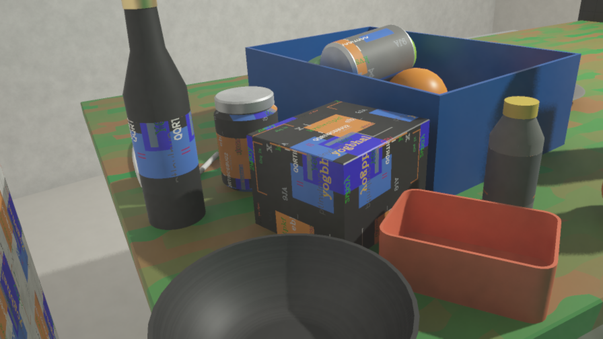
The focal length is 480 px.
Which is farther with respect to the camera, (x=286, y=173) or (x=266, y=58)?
(x=266, y=58)

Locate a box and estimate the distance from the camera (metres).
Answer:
[336, 170], 0.390 metres

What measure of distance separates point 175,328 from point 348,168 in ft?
0.57

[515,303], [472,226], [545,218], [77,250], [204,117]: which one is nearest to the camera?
[515,303]

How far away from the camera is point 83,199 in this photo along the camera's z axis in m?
2.41

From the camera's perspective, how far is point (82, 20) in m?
2.38

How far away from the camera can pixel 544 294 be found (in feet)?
1.11

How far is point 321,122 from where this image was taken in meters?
0.47

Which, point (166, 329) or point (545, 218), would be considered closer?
point (166, 329)

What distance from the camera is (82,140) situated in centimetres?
255.3

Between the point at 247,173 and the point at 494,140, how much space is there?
0.26 metres

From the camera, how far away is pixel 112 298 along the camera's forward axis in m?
1.69

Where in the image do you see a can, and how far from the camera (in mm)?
(372, 53), 606 mm

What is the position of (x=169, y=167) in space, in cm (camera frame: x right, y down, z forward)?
(-12.7, -0.2, 46.6)

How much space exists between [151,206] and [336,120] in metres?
0.20

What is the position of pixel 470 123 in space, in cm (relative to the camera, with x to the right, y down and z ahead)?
(17.6, -4.8, 50.5)

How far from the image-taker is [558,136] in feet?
2.06

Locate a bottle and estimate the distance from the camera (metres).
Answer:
(160, 123), 0.448 metres

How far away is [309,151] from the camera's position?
0.41 meters

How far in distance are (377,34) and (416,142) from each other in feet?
0.73
